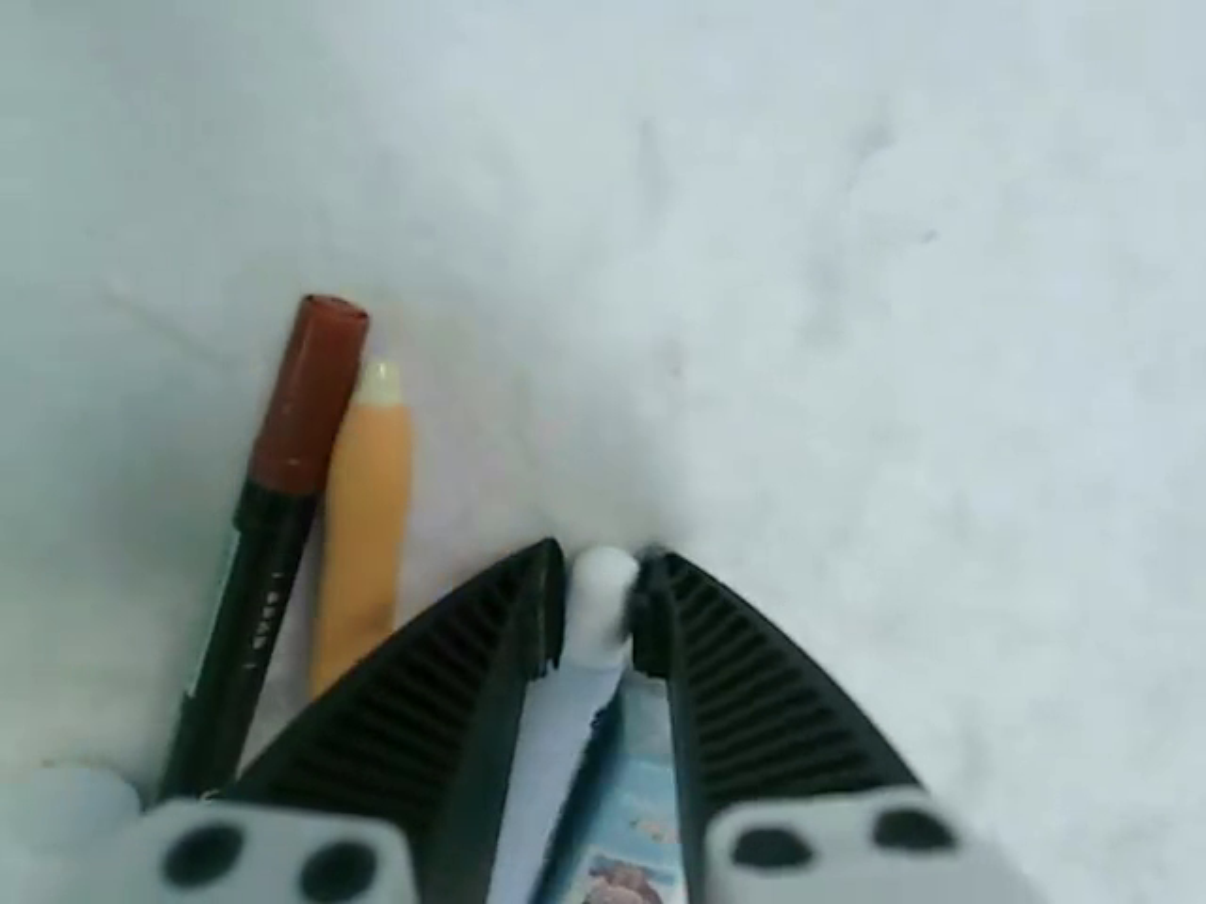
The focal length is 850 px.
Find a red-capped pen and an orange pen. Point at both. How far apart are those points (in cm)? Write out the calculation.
Red-capped pen: at (300, 403), depth ≈ 12.0 cm
Orange pen: at (357, 526), depth ≈ 12.6 cm
Gap across the image ≈ 1.9 cm
Depth gap = 12.6 - 12.0 = 0.6 cm
Total distance = √(gap across the image² + depth gap²) = √(1.9² + 0.6²) = 2.0 cm
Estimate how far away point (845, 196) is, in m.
0.121
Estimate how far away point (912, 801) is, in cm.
8.5
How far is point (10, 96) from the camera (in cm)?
11.1
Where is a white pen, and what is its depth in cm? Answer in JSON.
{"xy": [603, 596], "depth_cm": 13.3}
